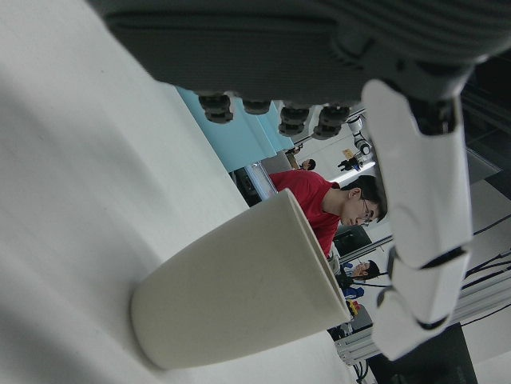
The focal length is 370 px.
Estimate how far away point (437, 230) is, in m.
0.083
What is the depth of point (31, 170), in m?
0.183
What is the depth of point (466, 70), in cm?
6.7
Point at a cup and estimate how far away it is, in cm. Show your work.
Location: (239, 292)
Endpoints: (201, 237), (257, 352)
Size in pixels = √((257 − 201)² + (352 − 237)²) = 128 px
True size ≈ 6.6 cm
Distance from the camera = focal length × true size ÷ size in pixels = 370 × 6.6 ÷ 128 = 19.1 cm
